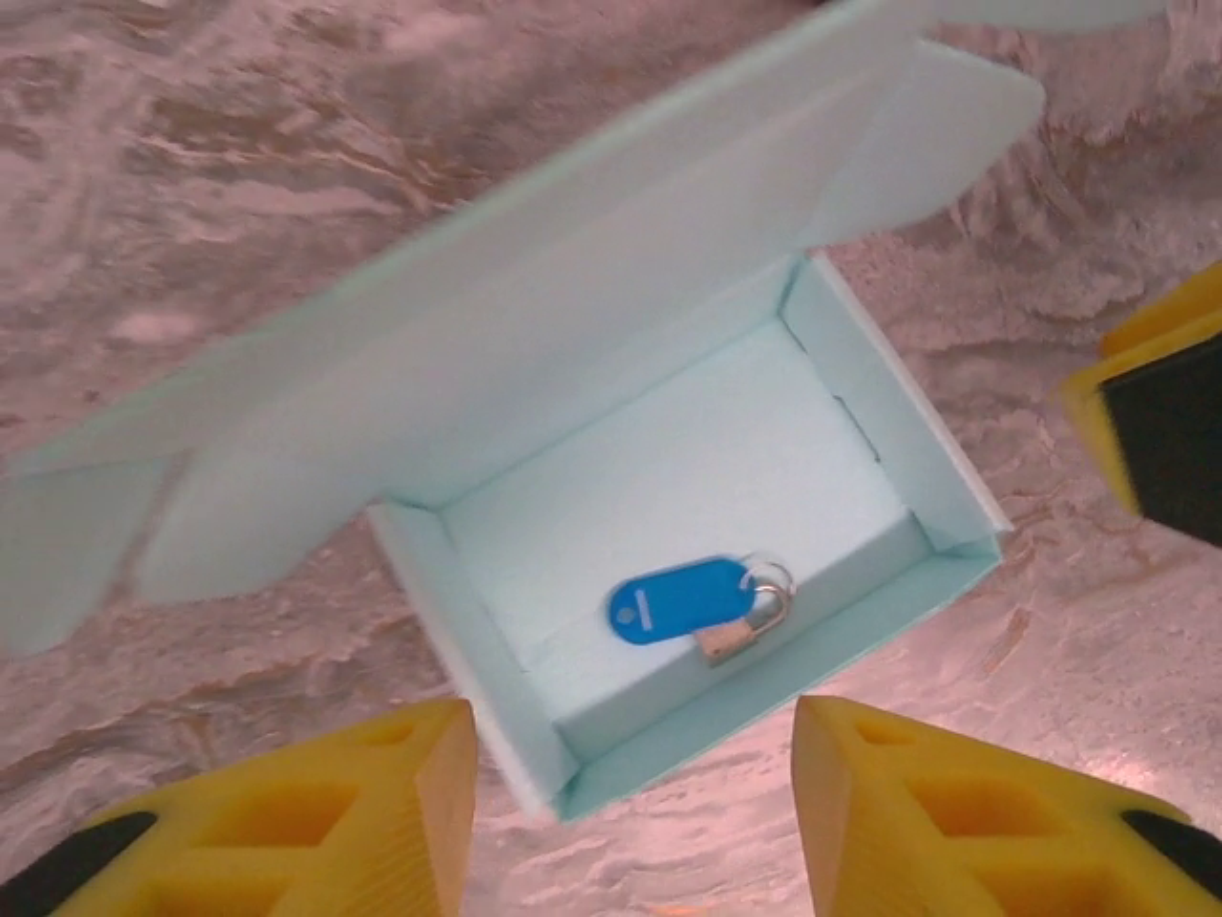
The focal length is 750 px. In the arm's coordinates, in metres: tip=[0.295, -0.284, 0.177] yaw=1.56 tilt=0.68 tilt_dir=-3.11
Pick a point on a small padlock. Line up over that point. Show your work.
Small padlock: at (724, 640)
Spot straight below the gripper: (650, 678)
Gap right in the image: about 0.024 m
Gap up in the image: about 0.011 m
Image right, in the arm's axes = (cos(yaw), sin(yaw)) = (cos(1.56), sin(1.56)) = (0.011, 1.000)
Image up, in the arm's axes = (-sin(yaw), cos(yaw)) = (-1.000, 0.011)
Move = gap right * image right + gap up * image up = 0.024 * (0.011, 1.000) + 0.011 * (-1.000, 0.011) = (-0.011, 0.024) m
New position = tip + move = (0.295, -0.284) + (-0.011, 0.024) = (0.284, -0.260) m
Distance to move = sqrt((-0.011)^2 + 0.024^2) = 0.026 m
Lined up to begin with (within 0.02 m)? 0.026 >= 0.02, so no
